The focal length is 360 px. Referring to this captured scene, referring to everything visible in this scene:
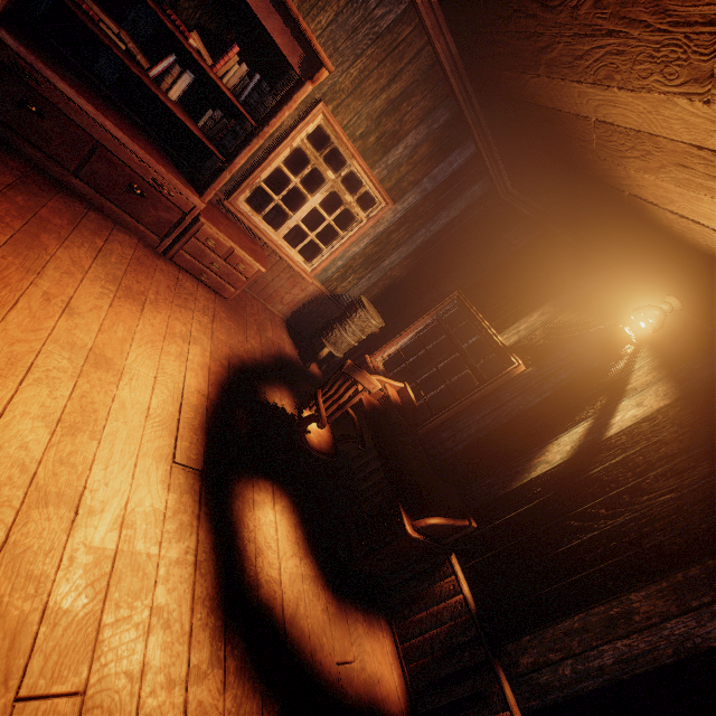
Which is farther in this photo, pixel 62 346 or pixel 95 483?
pixel 62 346

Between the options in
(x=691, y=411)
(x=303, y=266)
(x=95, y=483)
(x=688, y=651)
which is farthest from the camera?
(x=303, y=266)

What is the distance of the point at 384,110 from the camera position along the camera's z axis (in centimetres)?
432

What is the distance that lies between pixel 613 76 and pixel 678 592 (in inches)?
140

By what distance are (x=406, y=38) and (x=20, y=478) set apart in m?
5.14

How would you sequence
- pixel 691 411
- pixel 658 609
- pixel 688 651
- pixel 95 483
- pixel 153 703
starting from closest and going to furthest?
pixel 153 703 → pixel 95 483 → pixel 688 651 → pixel 658 609 → pixel 691 411

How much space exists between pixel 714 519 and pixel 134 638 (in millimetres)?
3732

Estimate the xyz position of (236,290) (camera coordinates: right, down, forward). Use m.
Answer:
(-1.58, -0.88, 4.67)

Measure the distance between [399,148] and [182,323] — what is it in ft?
11.4

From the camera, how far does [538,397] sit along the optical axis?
12.1ft

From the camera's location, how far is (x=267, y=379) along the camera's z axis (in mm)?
4367

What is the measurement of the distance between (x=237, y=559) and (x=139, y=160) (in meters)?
3.77

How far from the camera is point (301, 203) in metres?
14.1

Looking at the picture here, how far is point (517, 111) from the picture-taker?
376 cm

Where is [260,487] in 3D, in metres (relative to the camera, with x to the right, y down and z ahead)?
(-0.86, 1.14, 3.16)

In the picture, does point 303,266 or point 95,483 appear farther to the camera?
point 303,266

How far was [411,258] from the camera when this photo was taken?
19.0 feet

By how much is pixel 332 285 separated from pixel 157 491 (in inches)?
160

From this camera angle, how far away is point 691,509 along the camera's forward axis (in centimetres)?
262

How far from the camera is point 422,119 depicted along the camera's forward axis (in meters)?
4.48

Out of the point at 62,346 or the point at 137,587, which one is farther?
the point at 62,346

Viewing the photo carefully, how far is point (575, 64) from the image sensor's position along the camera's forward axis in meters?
2.63

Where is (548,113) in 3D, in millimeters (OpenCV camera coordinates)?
(1765, -2262, 3312)
